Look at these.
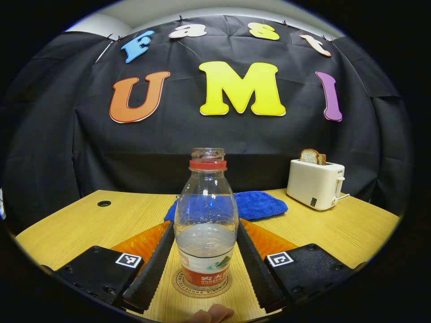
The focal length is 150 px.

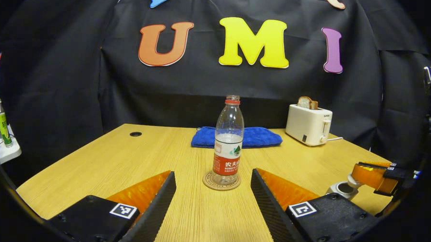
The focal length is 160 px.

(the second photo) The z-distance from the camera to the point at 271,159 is 44.5 cm.
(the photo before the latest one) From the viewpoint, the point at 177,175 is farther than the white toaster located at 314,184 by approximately 15.8 cm.
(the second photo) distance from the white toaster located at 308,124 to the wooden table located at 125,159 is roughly 65.0 cm
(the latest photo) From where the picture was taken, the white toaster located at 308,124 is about 51.8 cm away.
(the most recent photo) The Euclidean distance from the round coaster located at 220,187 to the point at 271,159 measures 21.5 cm.
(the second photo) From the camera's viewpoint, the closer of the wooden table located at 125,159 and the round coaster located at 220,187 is the round coaster.
